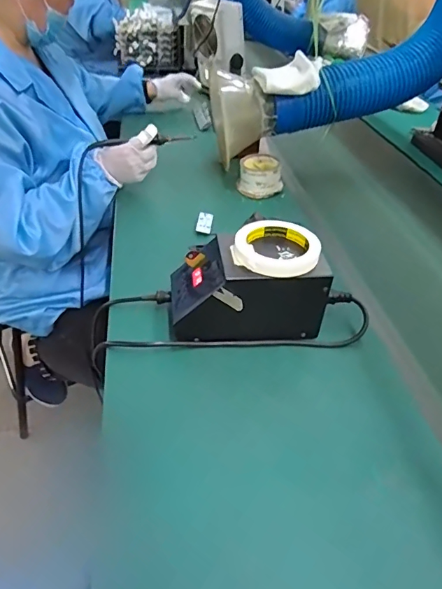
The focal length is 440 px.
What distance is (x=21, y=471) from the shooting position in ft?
4.216

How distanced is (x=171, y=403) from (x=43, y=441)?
0.973 metres

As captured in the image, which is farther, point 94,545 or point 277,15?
point 277,15

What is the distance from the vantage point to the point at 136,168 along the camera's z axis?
838 mm

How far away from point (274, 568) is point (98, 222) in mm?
665

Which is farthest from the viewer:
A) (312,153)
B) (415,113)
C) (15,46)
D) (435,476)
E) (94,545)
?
(415,113)

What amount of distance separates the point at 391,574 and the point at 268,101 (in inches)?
31.49

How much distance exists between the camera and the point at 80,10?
178.2 centimetres

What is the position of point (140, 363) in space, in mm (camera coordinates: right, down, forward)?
(-97, 83, 531)

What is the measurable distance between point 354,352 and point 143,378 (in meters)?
0.260

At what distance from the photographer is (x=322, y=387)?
52.1 centimetres

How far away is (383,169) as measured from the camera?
39.24 inches

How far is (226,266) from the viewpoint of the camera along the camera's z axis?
1.688ft

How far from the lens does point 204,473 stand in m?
0.507

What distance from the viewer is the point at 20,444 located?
1.308m

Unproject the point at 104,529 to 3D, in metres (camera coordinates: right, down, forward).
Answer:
(-0.126, 0.256, 0.480)

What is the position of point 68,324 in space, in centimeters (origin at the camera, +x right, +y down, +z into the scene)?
(-39.1, 7.8, 113.7)

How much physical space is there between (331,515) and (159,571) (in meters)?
0.189

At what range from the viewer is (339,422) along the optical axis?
495 mm

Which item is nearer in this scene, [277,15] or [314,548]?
[314,548]

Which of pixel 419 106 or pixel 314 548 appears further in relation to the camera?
pixel 419 106

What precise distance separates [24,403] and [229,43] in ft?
3.963

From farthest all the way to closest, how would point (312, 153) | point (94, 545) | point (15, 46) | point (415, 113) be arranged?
point (415, 113), point (312, 153), point (15, 46), point (94, 545)
